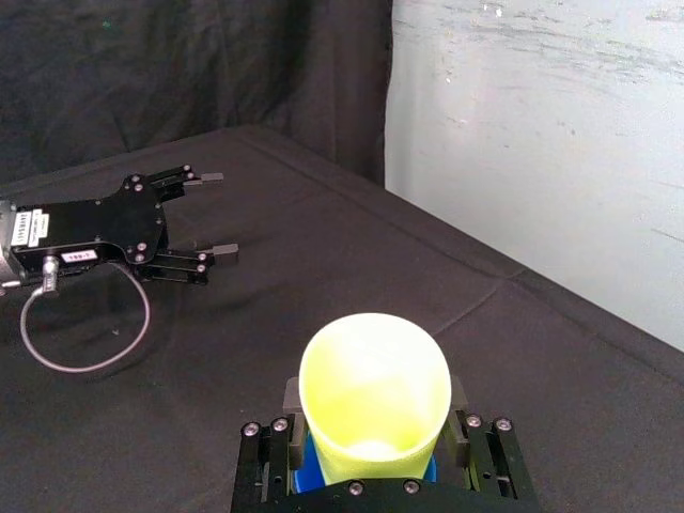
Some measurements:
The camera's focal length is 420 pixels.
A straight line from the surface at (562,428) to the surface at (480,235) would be 0.572 meters long.
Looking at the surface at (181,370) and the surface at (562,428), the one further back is the surface at (181,370).
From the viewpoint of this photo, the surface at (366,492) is 0.117 meters away.
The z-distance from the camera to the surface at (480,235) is 0.826 meters.
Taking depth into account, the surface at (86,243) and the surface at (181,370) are 0.121 meters apart.
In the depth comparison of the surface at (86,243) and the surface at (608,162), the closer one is the surface at (86,243).
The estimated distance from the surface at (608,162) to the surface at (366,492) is 0.615 meters.
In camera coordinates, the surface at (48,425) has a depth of 0.301 meters.
